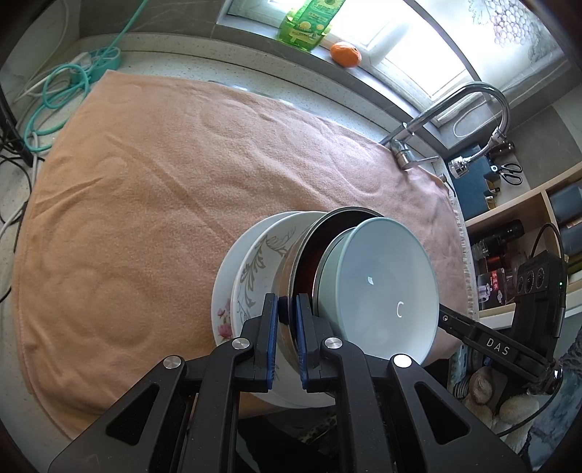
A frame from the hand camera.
(1) Tell me which of the faucet at [443, 105] and the steel bowl at [293, 263] sits nearer to the lens.
Solution: The steel bowl, I think.
(2) Find the depth of the floral bowl at [259, 261].
Solution: Around 18.5 centimeters.
(3) Which is nearest the camera out of the white plate at [222, 290] and the spot at pixel [395, 119]?
Solution: The white plate at [222, 290], it seems.
(4) What's the depth of the peach towel at [174, 174] in this frame?
Solution: 20.8 centimeters or so.
